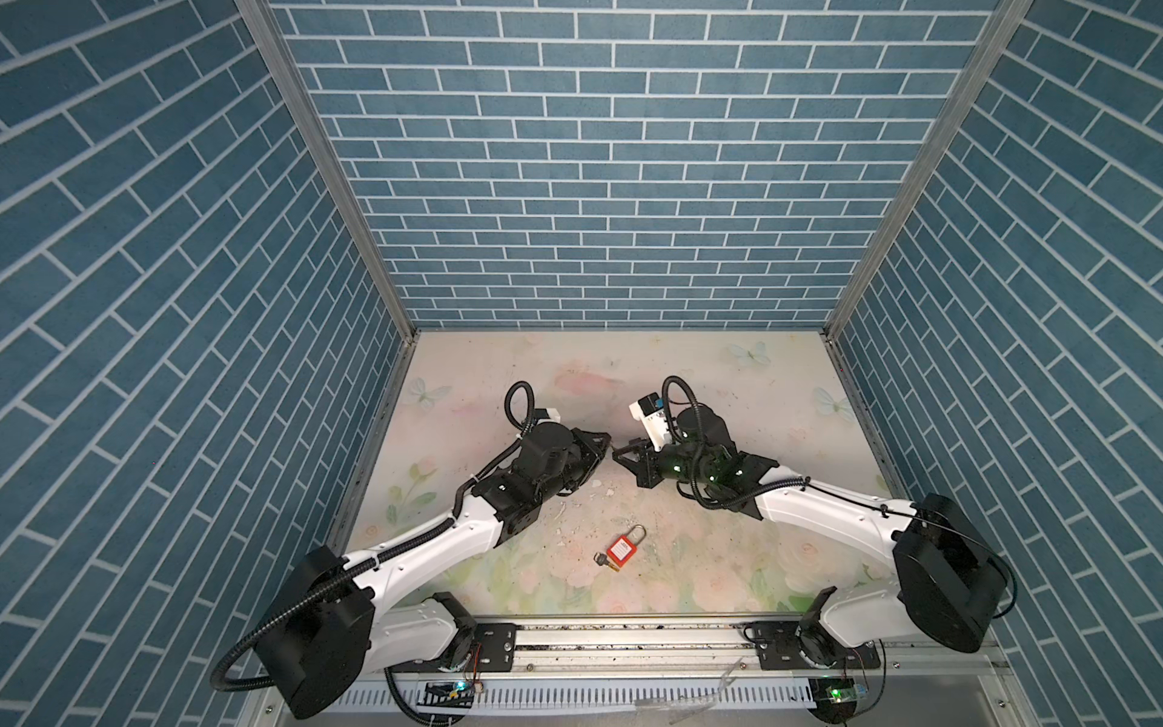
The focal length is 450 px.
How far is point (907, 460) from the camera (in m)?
0.99
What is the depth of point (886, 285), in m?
1.06
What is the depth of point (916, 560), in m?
0.43
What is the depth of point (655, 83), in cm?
79.9
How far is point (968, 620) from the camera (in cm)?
42.7
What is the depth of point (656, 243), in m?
1.06
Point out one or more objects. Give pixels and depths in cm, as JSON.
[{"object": "red safety padlock", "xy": [620, 552], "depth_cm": 83.8}]
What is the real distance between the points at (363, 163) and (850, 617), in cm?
115.6
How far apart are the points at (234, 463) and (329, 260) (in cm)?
44.4
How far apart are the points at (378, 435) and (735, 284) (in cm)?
96.6
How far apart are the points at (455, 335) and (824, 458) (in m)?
0.99
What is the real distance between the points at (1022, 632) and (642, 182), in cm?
103.0
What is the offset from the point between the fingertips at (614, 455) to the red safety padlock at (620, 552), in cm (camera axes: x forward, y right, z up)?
2.9, 1.2, -18.9
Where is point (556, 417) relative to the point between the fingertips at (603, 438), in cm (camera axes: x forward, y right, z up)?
-3.4, -8.2, 4.1
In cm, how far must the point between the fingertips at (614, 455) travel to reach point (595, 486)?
16.6
